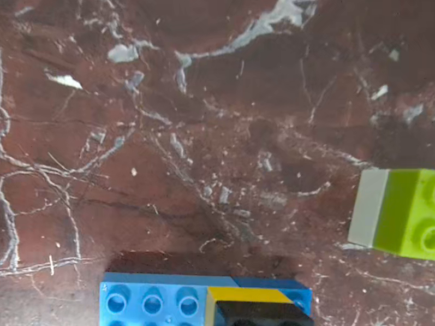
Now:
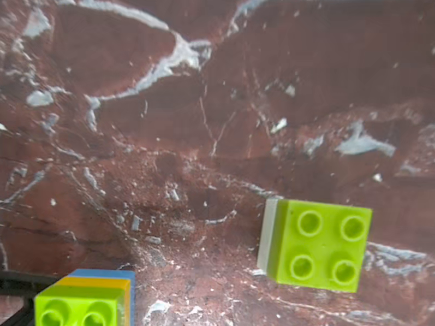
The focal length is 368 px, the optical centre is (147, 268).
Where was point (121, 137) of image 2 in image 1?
[213, 100]
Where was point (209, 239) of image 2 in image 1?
[300, 212]
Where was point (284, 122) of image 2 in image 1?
[385, 88]
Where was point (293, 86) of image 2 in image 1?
[397, 50]
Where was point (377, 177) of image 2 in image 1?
out of view
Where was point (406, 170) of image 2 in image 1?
out of view
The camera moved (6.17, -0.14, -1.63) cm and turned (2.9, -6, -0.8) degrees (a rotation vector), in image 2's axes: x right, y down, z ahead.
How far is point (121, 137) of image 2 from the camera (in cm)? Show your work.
In image 1: (213, 100)
Lens distortion: small, but non-square pixels can throw off triangulation
Depth ≈ 18.4 cm
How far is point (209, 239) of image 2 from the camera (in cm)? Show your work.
In image 1: (300, 212)
Lens distortion: small, but non-square pixels can throw off triangulation
Depth ≈ 18.8 cm
